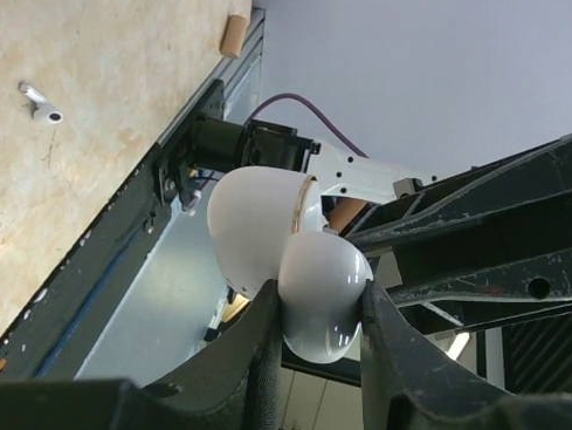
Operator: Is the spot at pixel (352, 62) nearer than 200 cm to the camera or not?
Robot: Yep
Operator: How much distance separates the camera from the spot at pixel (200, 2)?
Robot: 56.0 cm
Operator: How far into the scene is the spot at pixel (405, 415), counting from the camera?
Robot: 6.9 cm
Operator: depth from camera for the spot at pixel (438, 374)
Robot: 8.3 cm
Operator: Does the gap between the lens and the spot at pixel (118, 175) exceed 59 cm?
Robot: Nope
